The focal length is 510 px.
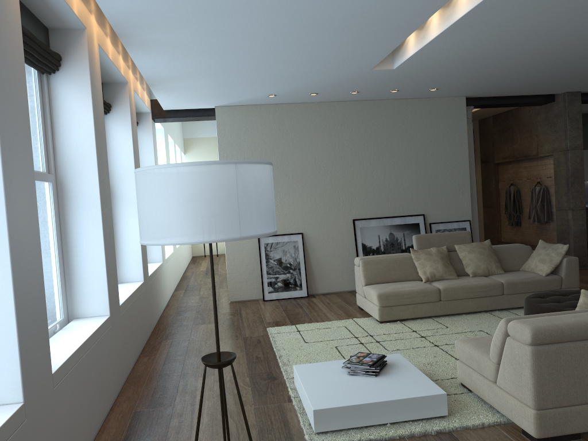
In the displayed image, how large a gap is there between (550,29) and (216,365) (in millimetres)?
4522

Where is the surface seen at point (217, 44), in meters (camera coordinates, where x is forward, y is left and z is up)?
(4.70, 0.70, 1.63)

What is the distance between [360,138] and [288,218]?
1.71 meters

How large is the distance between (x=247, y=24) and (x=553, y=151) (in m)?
6.82

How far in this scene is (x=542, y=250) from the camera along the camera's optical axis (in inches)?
254

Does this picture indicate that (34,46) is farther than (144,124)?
No

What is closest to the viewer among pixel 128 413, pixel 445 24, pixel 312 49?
pixel 128 413

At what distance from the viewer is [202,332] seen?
6125mm

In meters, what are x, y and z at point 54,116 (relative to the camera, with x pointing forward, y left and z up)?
(4.06, 1.91, 0.83)

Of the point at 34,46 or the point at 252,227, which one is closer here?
the point at 252,227

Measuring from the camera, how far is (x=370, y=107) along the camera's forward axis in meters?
8.03

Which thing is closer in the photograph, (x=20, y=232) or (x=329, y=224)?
(x=20, y=232)

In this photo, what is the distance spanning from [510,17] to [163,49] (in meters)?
3.13

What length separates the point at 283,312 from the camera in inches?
272

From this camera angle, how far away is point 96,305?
4.16 m

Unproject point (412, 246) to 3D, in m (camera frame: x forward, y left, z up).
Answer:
(8.10, -1.89, -0.41)

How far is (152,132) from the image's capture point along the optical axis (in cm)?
785

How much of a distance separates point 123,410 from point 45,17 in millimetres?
3017

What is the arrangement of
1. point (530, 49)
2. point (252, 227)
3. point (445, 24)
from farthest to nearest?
point (530, 49) → point (445, 24) → point (252, 227)

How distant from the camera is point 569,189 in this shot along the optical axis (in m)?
8.58

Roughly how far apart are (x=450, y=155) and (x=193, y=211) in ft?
22.1

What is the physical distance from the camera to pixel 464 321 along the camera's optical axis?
573 cm

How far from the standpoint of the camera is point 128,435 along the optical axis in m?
3.46
